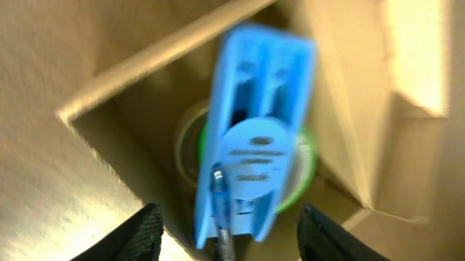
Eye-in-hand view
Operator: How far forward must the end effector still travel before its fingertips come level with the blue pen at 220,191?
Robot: ~4.3 cm
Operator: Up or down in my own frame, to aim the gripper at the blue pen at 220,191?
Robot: down
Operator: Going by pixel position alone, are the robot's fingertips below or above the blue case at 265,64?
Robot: below
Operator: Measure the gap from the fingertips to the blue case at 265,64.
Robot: ~8.3 cm
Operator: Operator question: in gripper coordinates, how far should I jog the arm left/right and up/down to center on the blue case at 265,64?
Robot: right: 1.9 cm and up: 4.8 cm
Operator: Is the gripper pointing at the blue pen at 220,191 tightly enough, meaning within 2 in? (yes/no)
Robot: yes
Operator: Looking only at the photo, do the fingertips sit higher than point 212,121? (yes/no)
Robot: no
